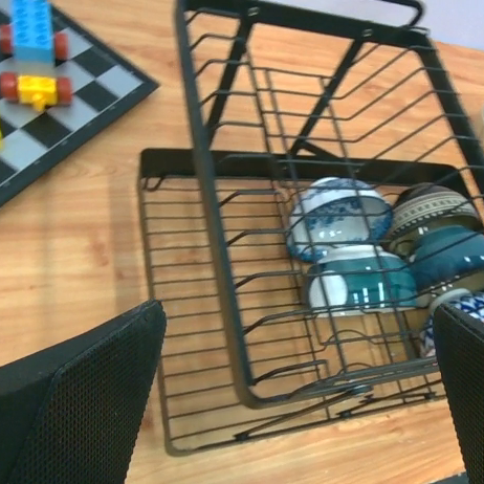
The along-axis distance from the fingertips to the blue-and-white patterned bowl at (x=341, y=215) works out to 247 mm.
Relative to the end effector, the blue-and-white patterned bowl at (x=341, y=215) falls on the right.
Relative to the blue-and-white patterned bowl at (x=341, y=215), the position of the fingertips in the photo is lower.
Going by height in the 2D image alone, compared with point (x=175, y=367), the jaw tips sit higher.
